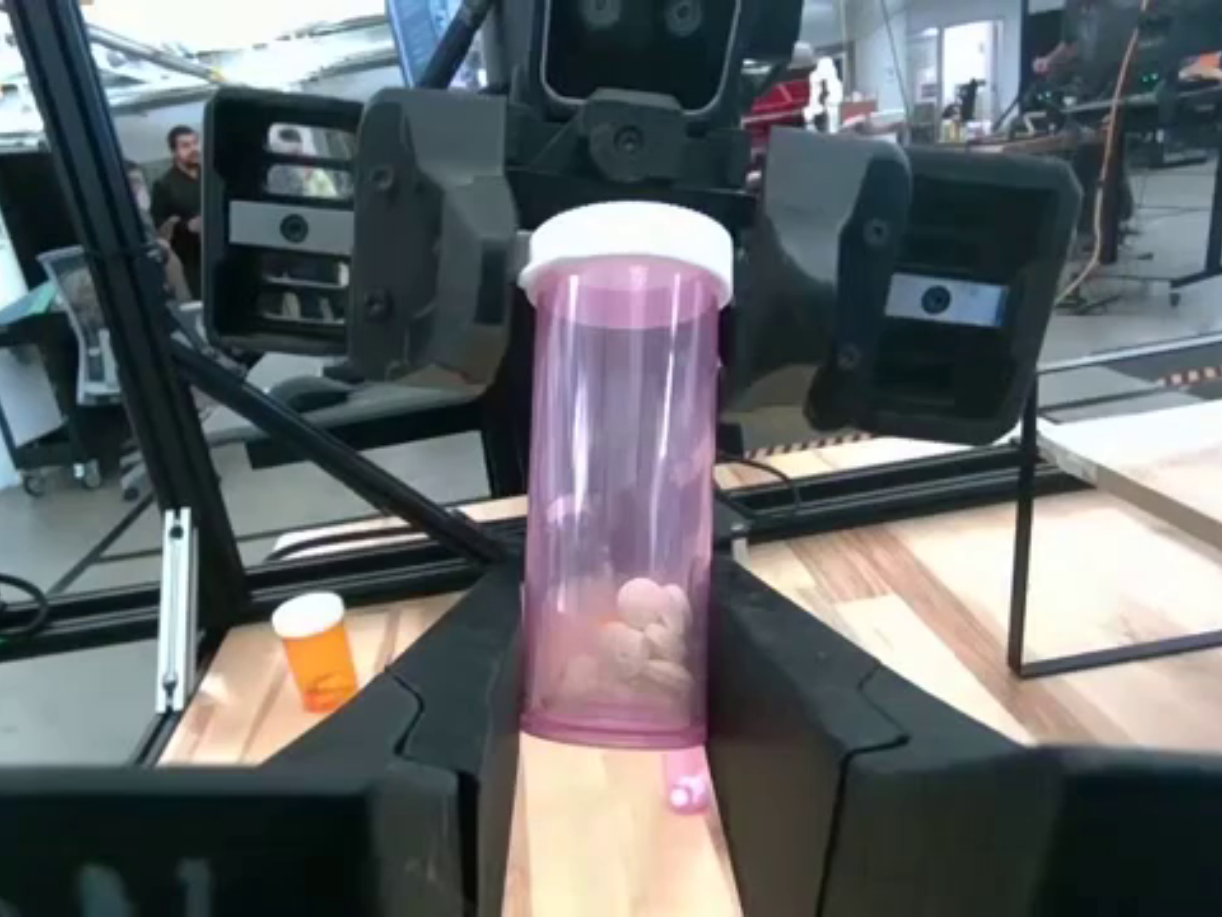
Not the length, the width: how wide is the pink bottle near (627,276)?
Something like 0.9 inches.
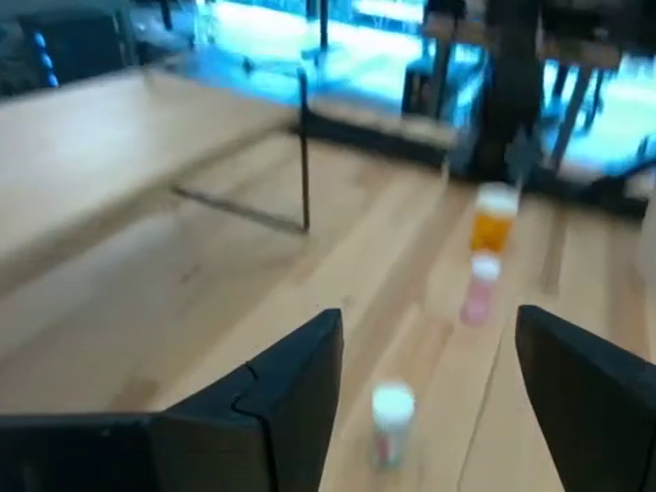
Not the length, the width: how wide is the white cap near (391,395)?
Something like 1.0 inches.
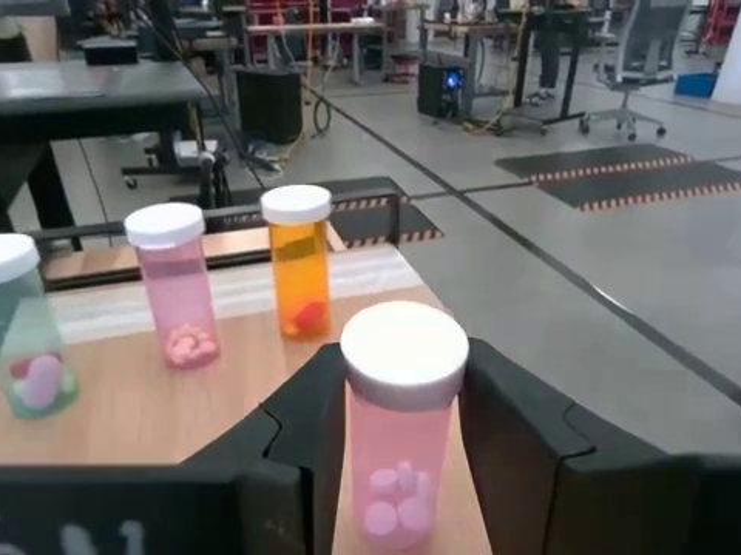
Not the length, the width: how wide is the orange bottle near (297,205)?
Something like 0.9 inches.
